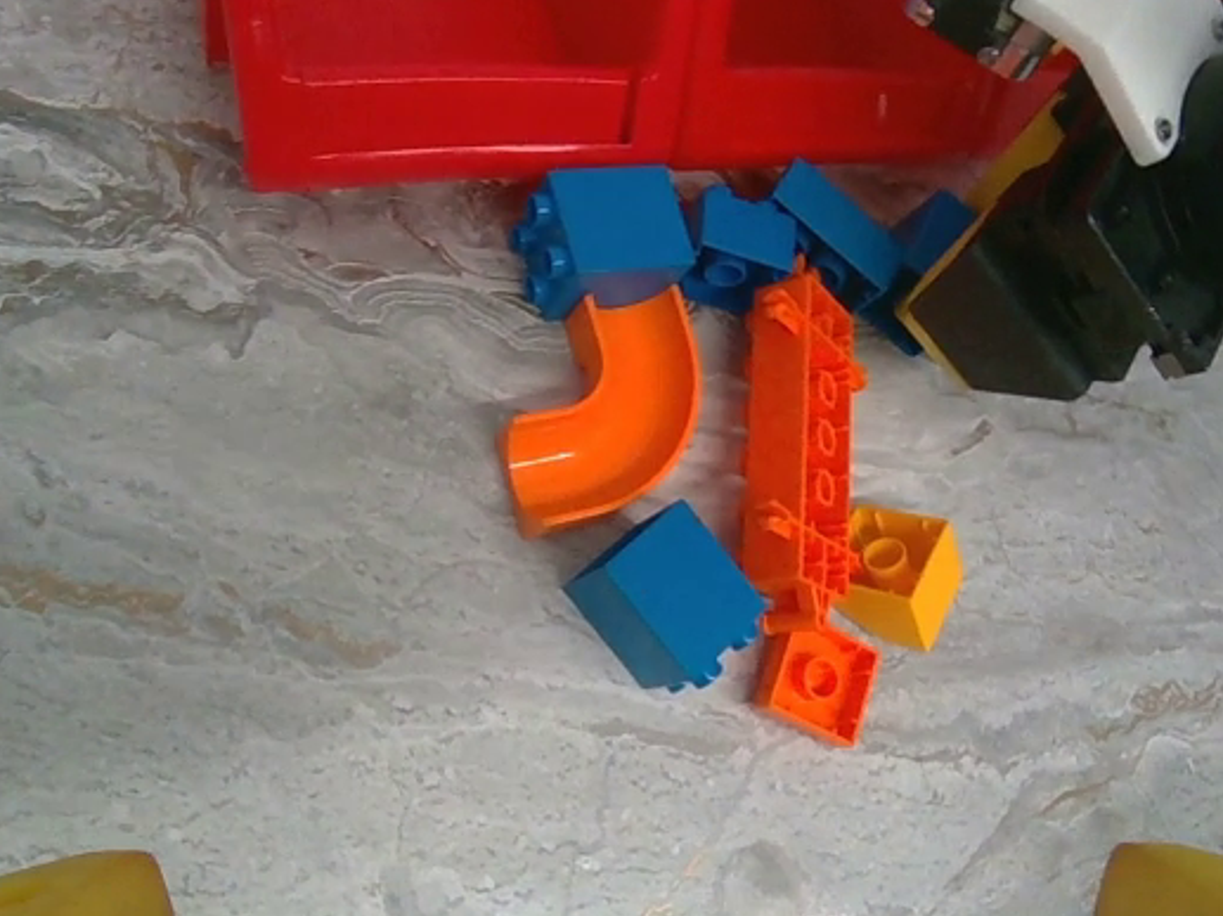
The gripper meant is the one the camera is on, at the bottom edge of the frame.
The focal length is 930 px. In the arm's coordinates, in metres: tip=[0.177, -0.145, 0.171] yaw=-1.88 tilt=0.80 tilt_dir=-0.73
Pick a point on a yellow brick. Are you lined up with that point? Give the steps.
Yellow brick: at (900, 571)
Where the gripper would land if lowered vertically: (386, 845)
Gap right in the picture ≈ 0.144 m
Gap up in the picture ≈ 0.079 m
Picture right, in the arm's axes = (cos(yaw), sin(yaw)) = (cos(-1.88), sin(-1.88)) = (-0.304, -0.953)
Picture up, in the arm's axes = (-sin(yaw), cos(yaw)) = (0.953, -0.304)
Move = gap right * picture right + gap up * picture up = 0.144 * (-0.304, -0.953) + 0.079 * (0.953, -0.304) = (0.032, -0.161) m
Target = tip + move = (0.177, -0.145) + (0.032, -0.161) = (0.209, -0.306) m
Distance to move = sqrt(0.032^2 + (-0.161)^2) = 0.164 m
Lined up (within 0.02 m)? 0.164 >= 0.02, so no
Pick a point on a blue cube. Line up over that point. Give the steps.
Blue cube: at (668, 595)
Where the gripper would land if lowered vertically: (386, 845)
Gap right in the picture ≈ 0.063 m
Gap up in the picture ≈ 0.064 m
Picture right, in the arm's axes = (cos(yaw), sin(yaw)) = (cos(-1.88), sin(-1.88)) = (-0.304, -0.953)
Picture up, in the arm's axes = (-sin(yaw), cos(yaw)) = (0.953, -0.304)
Move = gap right * picture right + gap up * picture up = 0.063 * (-0.304, -0.953) + 0.064 * (0.953, -0.304) = (0.042, -0.079) m
Target = tip + move = (0.177, -0.145) + (0.042, -0.079) = (0.219, -0.224) m
Distance to move = sqrt(0.042^2 + (-0.079)^2) = 0.089 m
Lined up before the move (within 0.02 m)? 0.089 >= 0.02, so no
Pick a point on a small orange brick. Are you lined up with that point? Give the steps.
Small orange brick: at (819, 682)
Where the gripper would land if lowered vertically: (386, 845)
Gap right in the picture ≈ 0.126 m
Gap up in the picture ≈ 0.047 m
Picture right, in the arm's axes = (cos(yaw), sin(yaw)) = (cos(-1.88), sin(-1.88)) = (-0.304, -0.953)
Picture up, in the arm's axes = (-sin(yaw), cos(yaw)) = (0.953, -0.304)
Move = gap right * picture right + gap up * picture up = 0.126 * (-0.304, -0.953) + 0.047 * (0.953, -0.304) = (0.006, -0.134) m
Target = tip + move = (0.177, -0.145) + (0.006, -0.134) = (0.183, -0.279) m
Distance to move = sqrt(0.006^2 + (-0.134)^2) = 0.134 m
Lined up (within 0.02 m)? 0.134 >= 0.02, so no
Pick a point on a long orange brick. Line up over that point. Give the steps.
Long orange brick: at (805, 446)
Where the gripper would land if lowered vertically: (386, 845)
Gap right in the picture ≈ 0.105 m
Gap up in the picture ≈ 0.110 m
Picture right, in the arm's axes = (cos(yaw), sin(yaw)) = (cos(-1.88), sin(-1.88)) = (-0.304, -0.953)
Picture up, in the arm's axes = (-sin(yaw), cos(yaw)) = (0.953, -0.304)
Move = gap right * picture right + gap up * picture up = 0.105 * (-0.304, -0.953) + 0.110 * (0.953, -0.304) = (0.073, -0.134) m
Target = tip + move = (0.177, -0.145) + (0.073, -0.134) = (0.250, -0.279) m
Distance to move = sqrt(0.073^2 + (-0.134)^2) = 0.153 m
Lined up before the move (within 0.02 m)? 0.153 >= 0.02, so no
